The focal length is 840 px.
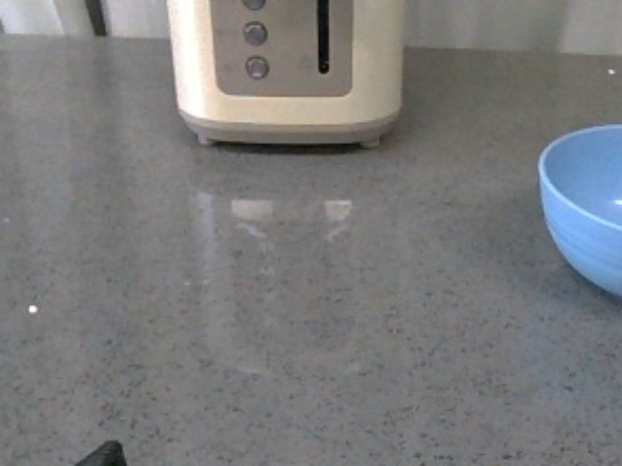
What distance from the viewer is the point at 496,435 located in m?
0.32

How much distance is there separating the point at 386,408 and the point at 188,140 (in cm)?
30.9

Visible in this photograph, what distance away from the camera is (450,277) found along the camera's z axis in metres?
0.43

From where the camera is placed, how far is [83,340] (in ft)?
1.27

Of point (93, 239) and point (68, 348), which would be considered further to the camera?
point (93, 239)

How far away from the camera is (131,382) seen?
0.36 meters

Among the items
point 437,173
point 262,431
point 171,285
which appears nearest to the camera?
point 262,431

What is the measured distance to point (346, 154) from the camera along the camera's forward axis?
56.8cm

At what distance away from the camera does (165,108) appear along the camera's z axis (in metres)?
0.65

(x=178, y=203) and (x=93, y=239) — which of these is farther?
(x=178, y=203)

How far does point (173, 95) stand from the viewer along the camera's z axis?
2.209ft

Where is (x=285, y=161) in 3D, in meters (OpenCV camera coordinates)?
(-0.015, -0.046, 0.559)

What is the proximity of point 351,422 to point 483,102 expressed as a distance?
394mm

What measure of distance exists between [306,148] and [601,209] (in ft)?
0.69

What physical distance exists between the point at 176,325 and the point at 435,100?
1.123 feet

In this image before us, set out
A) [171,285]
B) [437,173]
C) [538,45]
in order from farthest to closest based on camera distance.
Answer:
[538,45], [437,173], [171,285]

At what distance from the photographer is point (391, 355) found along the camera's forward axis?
1.220 feet

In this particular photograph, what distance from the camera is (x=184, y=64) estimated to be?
545 millimetres

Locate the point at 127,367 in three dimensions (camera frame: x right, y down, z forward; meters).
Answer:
(-0.078, 0.058, 0.368)

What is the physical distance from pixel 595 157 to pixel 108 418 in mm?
284

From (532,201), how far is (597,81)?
0.26 meters

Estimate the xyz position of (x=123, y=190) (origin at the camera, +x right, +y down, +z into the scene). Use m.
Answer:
(-0.112, -0.025, 0.525)

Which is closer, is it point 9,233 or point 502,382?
point 502,382
